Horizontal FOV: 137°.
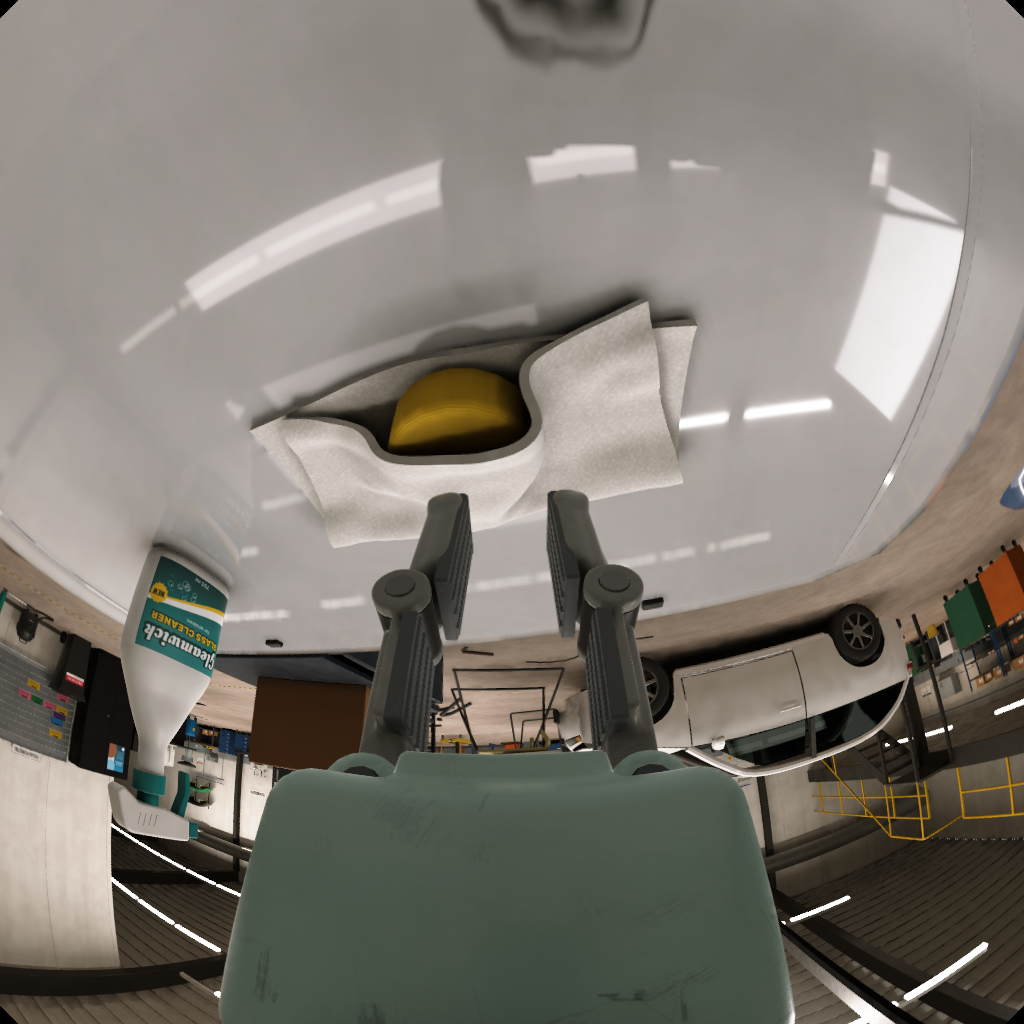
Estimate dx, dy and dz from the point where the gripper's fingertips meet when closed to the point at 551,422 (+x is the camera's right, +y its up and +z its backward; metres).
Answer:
(0.021, 0.057, -0.082)

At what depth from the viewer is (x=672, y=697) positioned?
3738mm

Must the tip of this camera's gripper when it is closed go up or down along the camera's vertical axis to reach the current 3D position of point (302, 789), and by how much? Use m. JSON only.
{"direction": "down", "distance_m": 0.027}

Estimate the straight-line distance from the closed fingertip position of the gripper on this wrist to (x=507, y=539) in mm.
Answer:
189

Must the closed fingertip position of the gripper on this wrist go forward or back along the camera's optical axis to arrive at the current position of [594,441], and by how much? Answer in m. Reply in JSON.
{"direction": "forward", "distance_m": 0.095}

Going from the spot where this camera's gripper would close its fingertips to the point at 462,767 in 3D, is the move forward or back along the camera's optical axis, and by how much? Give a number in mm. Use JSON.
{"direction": "back", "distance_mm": 81}

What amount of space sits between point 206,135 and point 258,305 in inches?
3.32

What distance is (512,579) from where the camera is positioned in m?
0.381

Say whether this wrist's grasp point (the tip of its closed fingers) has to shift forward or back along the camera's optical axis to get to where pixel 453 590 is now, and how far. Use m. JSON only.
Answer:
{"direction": "back", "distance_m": 0.023}

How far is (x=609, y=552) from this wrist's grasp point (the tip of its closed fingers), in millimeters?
231

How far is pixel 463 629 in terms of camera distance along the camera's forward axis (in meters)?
0.481

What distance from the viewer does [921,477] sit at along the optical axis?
28.4 cm

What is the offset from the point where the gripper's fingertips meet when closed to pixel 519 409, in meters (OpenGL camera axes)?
(0.004, 0.057, -0.053)

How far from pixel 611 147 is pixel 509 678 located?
4.500 m

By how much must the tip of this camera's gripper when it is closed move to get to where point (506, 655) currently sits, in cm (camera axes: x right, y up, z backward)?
(-4.6, -120.8, -337.3)

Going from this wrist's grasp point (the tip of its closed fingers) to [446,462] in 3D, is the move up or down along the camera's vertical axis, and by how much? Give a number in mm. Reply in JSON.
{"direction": "up", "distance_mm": 32}

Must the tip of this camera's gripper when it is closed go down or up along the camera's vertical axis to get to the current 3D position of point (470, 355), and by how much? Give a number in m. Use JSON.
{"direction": "up", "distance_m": 0.082}

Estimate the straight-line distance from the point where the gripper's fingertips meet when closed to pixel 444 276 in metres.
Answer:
0.114

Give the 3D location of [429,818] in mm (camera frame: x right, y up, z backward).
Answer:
(-10, -39, -44)

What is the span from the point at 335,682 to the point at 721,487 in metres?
1.293
